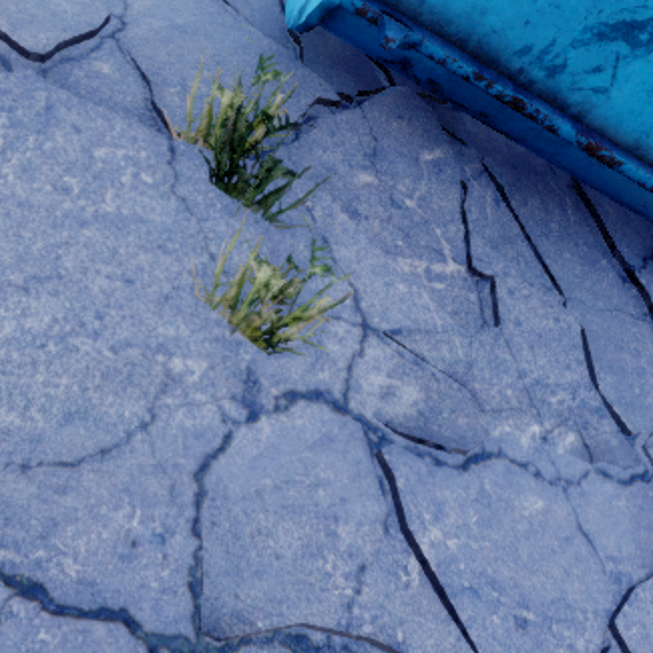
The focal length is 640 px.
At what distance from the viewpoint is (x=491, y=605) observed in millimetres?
2169

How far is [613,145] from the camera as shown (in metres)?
3.09

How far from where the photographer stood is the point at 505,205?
3.66 m

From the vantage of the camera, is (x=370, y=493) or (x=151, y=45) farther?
(x=151, y=45)

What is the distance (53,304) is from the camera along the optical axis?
6.61ft

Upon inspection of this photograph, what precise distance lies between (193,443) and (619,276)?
289 cm

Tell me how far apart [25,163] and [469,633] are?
2170 mm

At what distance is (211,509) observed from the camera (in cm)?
196

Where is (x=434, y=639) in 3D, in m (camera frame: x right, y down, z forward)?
(0.32, 0.96, 1.98)

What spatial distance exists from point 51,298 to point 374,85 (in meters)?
2.40

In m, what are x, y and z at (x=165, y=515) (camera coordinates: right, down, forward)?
(-0.49, 0.57, 1.88)

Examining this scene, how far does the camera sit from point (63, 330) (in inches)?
78.4

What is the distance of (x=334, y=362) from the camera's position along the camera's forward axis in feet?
8.25

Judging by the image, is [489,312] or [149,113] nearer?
[149,113]

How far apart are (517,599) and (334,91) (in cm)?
251

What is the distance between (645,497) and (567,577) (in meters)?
0.71

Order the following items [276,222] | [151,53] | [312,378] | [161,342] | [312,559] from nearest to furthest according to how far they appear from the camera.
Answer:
1. [312,559]
2. [161,342]
3. [312,378]
4. [276,222]
5. [151,53]

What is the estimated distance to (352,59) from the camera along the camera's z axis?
3.75 m

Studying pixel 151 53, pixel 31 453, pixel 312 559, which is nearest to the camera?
pixel 31 453

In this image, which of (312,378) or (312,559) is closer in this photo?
(312,559)

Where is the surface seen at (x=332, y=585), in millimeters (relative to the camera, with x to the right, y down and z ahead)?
(10, 794, 1959)

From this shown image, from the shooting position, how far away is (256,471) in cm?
210

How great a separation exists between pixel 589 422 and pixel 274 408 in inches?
61.7
